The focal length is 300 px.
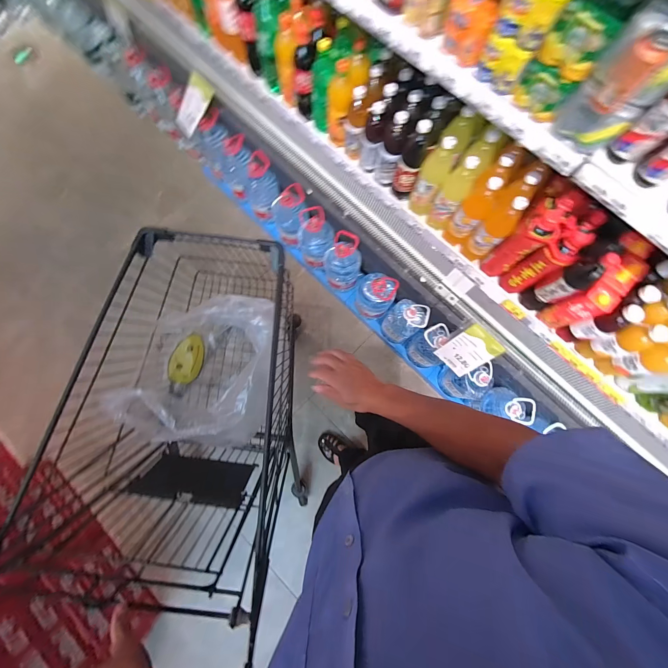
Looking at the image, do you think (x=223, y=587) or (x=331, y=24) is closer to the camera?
(x=223, y=587)

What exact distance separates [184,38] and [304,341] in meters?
1.367

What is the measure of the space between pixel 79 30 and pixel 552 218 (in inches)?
82.18

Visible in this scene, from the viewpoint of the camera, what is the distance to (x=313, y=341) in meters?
1.409

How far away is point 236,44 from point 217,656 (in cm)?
230.8

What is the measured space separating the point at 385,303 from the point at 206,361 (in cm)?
73.5

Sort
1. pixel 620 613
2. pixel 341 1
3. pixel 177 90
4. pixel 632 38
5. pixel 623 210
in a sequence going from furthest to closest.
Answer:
1. pixel 177 90
2. pixel 341 1
3. pixel 623 210
4. pixel 632 38
5. pixel 620 613

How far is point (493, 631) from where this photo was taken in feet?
0.575

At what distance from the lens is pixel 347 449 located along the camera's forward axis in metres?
1.288

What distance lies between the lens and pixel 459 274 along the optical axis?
1089 mm

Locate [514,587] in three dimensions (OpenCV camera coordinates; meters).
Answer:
(0.113, 0.159, 0.185)

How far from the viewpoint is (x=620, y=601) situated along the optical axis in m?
0.153

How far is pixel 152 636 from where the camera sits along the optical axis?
106.4 centimetres

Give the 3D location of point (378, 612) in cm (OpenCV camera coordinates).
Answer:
(3.3, 20.8, 22.1)

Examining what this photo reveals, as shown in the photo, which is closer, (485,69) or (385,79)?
(485,69)

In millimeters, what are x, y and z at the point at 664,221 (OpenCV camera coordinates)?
(745, -254, 666)

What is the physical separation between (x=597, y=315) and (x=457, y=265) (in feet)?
1.404

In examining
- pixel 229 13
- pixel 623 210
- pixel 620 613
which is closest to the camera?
pixel 620 613

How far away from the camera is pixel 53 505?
23.16 inches

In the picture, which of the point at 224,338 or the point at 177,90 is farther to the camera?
the point at 177,90

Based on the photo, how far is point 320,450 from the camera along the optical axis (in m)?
1.284

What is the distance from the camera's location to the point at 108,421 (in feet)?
2.290

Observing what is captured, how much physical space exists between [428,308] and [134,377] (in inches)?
37.93
